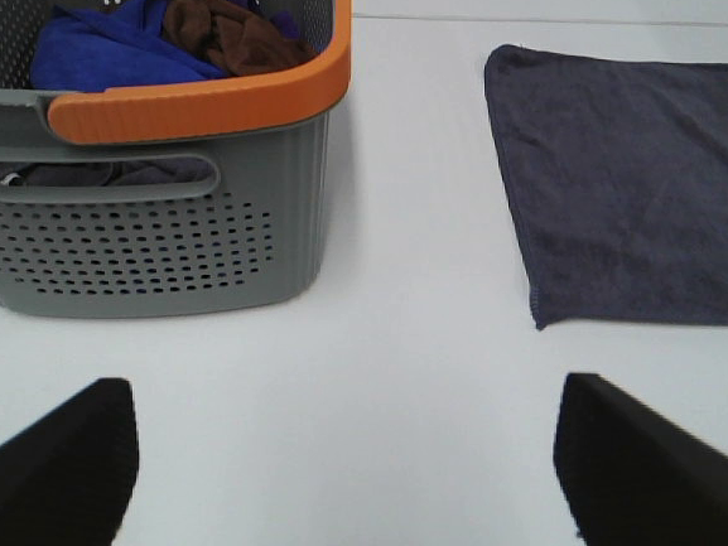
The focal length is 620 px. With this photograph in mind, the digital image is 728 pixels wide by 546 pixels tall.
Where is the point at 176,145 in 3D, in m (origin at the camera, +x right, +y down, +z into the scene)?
(-0.091, -0.062, 0.299)

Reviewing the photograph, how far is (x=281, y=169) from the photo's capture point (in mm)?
335

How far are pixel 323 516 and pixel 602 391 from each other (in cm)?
28.1

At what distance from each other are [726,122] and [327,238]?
1.352 feet

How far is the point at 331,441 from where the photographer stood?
384 millimetres

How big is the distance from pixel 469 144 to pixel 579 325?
204 mm

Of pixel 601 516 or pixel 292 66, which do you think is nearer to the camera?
pixel 601 516

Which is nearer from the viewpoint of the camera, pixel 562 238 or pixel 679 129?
pixel 562 238

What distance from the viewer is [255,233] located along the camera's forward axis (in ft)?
1.220

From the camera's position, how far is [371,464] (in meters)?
0.378

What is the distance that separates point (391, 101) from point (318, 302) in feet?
0.823

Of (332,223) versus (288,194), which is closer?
(288,194)

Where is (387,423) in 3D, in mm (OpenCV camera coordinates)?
(15, 94, 395)

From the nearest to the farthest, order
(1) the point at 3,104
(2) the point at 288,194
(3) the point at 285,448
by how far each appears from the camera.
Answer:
(1) the point at 3,104 → (2) the point at 288,194 → (3) the point at 285,448

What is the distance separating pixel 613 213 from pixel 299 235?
27.8 centimetres

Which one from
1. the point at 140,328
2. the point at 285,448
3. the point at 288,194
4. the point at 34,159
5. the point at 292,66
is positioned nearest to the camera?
the point at 34,159

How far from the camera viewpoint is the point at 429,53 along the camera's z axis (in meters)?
0.660

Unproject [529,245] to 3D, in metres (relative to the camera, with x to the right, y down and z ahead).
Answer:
(0.129, -0.022, 0.491)

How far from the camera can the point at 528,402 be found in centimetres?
41.1

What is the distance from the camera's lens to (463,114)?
0.598 metres

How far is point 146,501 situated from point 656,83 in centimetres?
60.1

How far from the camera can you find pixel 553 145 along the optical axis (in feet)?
1.874

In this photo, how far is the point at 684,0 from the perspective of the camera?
0.762 metres
